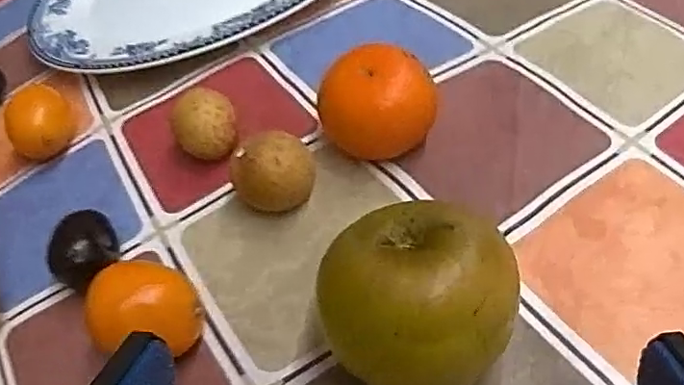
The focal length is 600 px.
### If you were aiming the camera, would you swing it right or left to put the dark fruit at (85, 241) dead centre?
Left

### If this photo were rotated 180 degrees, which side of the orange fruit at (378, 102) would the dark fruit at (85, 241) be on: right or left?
Right

